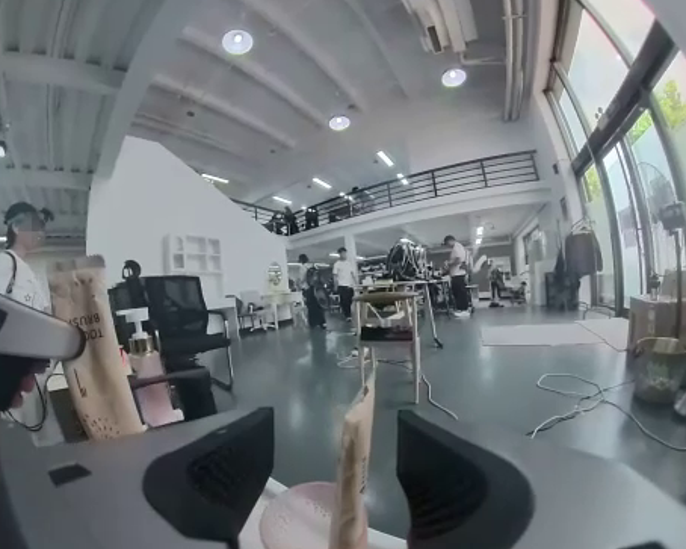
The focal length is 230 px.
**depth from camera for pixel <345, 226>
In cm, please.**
roughly 641.6 centimeters

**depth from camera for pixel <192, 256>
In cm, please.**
roughly 350.5 centimeters

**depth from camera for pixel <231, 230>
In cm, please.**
roughly 436.4 centimeters

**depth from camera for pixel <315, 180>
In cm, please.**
roughly 740.0 centimeters

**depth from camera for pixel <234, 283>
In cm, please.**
roughly 420.8 centimeters

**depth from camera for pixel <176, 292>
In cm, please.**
roughly 168.9 centimeters

